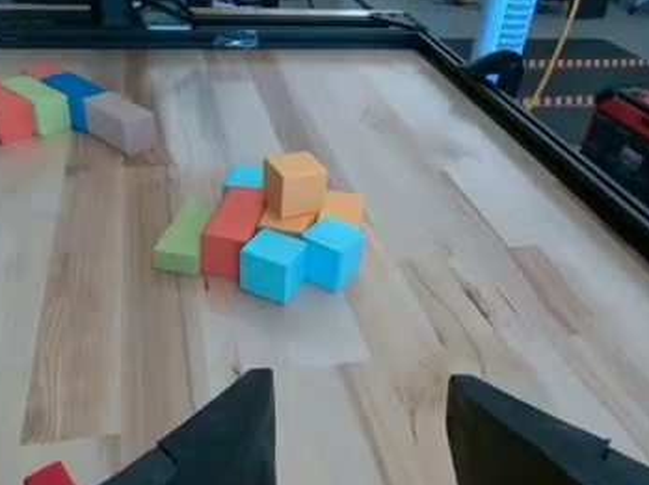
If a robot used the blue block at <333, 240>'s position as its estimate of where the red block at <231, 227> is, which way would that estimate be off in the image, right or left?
Right
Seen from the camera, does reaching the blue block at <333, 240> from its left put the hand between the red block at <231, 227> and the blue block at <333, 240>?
Yes
